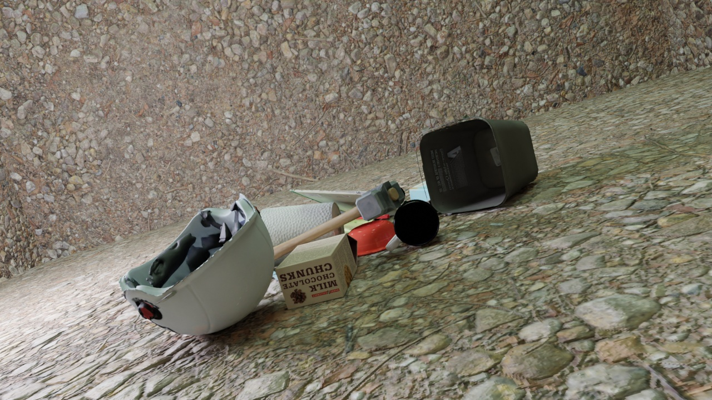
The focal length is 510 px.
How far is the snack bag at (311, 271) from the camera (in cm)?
89.6
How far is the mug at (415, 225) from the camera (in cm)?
97.7
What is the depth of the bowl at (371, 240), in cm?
105.5
